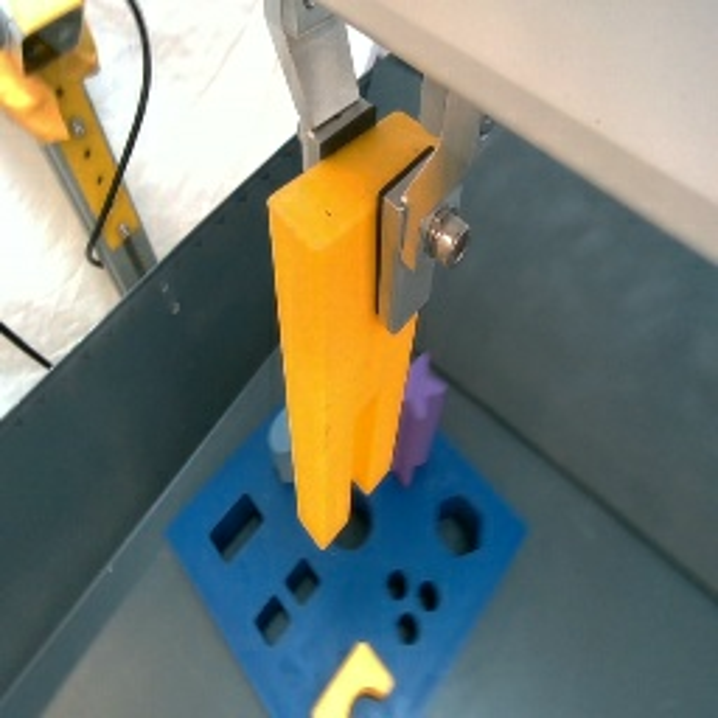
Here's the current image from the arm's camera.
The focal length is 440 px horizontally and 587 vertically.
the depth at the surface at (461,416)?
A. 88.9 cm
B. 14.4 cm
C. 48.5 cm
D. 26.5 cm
C
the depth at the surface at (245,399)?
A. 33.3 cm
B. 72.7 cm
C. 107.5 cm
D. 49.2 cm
D
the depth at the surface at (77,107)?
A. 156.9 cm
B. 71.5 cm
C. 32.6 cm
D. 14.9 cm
C
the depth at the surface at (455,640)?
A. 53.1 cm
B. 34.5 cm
B
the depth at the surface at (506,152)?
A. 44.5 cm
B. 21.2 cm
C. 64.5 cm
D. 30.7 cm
A
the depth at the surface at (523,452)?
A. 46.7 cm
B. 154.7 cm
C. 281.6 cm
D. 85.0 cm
A
